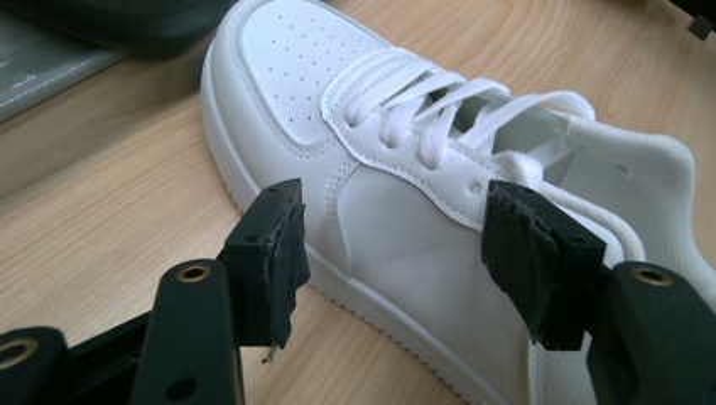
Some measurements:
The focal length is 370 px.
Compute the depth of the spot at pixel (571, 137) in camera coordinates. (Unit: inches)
about 4.9 inches
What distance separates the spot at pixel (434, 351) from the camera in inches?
about 5.7 inches
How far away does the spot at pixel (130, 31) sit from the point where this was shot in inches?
about 6.7 inches
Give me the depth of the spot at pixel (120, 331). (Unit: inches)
about 2.6 inches
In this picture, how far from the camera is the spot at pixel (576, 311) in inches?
about 2.9 inches
